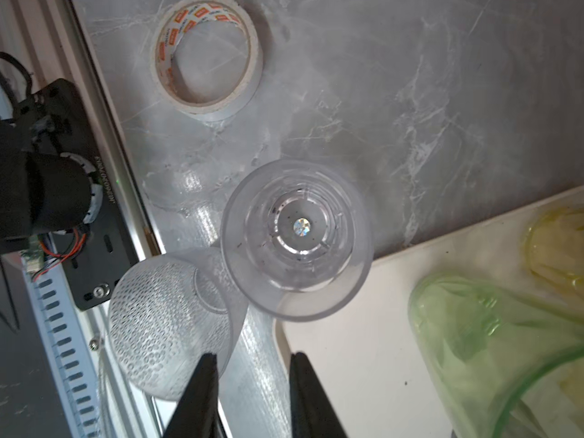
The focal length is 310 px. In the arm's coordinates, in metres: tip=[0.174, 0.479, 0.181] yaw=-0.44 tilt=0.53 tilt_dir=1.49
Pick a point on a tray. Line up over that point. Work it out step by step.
Tray: at (351, 356)
Going straight down, the gripper lands at: (294, 263)
Offset right in the picture ≈ 0.046 m
Offset up in the picture ≈ -0.067 m
Picture right, in the arm's axes = (cos(yaw), sin(yaw)) = (cos(-0.44), sin(-0.44)) = (0.905, -0.426)
Picture up, in the arm's axes = (-sin(yaw), cos(yaw)) = (0.426, 0.905)
Move = offset right × picture right + offset up × picture up = 0.046 × (0.905, -0.426) + (-0.067) × (0.426, 0.905) = (0.013, -0.080) m
New position = tip + move = (0.174, 0.479) + (0.013, -0.080) = (0.187, 0.399) m
Distance to move = √(0.013² + (-0.080)²) = 0.081 m
Lined up to begin with (within 0.02 m)? 0.081 ≥ 0.02, so no
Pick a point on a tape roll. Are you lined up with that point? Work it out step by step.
Tape roll: at (208, 57)
Going straight down, the gripper lands at: (294, 263)
Offset right in the picture ≈ -0.074 m
Offset up in the picture ≈ 0.167 m
Picture right, in the arm's axes = (cos(yaw), sin(yaw)) = (cos(-0.44), sin(-0.44)) = (0.905, -0.426)
Picture up, in the arm's axes = (-sin(yaw), cos(yaw)) = (0.426, 0.905)
Move = offset right × picture right + offset up × picture up = -0.074 × (0.905, -0.426) + 0.167 × (0.426, 0.905) = (0.004, 0.183) m
New position = tip + move = (0.174, 0.479) + (0.004, 0.183) = (0.178, 0.662) m
Distance to move = √(0.004² + 0.183²) = 0.183 m
Lined up (within 0.02 m)? 0.183 ≥ 0.02, so no
